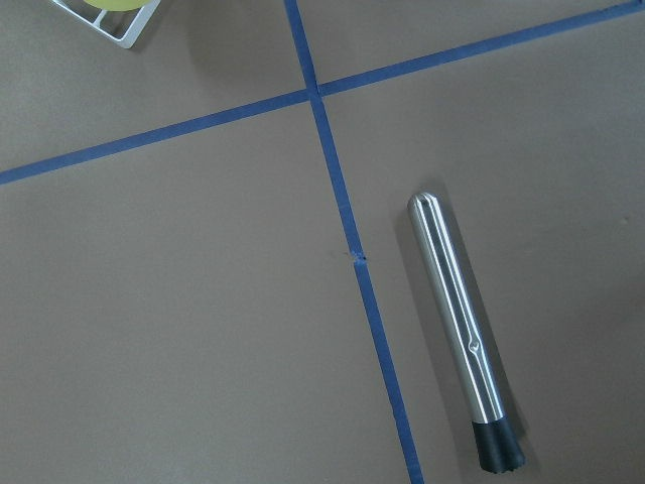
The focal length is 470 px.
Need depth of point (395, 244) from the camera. 36.5 centimeters
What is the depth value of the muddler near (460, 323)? 34.4 centimeters
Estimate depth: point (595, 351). 35.6 centimeters
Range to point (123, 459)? 36.6 centimeters
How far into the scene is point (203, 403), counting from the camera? 36.6 centimeters
